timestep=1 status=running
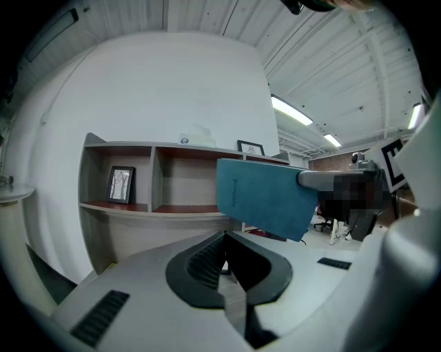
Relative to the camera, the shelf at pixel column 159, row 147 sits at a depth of 12 inches.
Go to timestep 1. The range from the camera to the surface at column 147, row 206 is 13 inches.
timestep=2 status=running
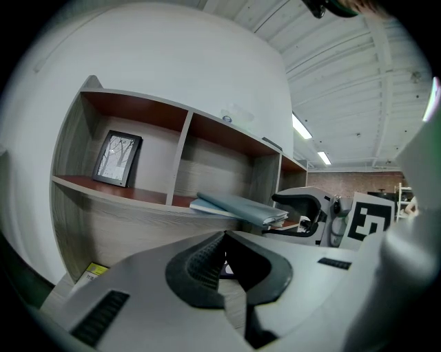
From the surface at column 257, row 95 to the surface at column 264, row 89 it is 5 inches.
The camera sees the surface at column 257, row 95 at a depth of 18 inches.
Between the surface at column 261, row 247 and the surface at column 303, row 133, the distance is 99 inches.
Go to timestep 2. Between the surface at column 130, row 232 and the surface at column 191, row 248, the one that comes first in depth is the surface at column 191, row 248.
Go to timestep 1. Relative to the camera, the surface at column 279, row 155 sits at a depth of 20 inches.
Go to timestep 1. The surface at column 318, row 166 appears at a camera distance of 145 inches.
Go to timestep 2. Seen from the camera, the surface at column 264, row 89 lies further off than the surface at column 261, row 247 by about 17 inches.
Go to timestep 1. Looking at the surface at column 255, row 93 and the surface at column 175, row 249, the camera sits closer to the surface at column 175, row 249.
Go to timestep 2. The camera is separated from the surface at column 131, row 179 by 10 inches.
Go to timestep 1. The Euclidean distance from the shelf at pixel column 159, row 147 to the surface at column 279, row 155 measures 21 inches.
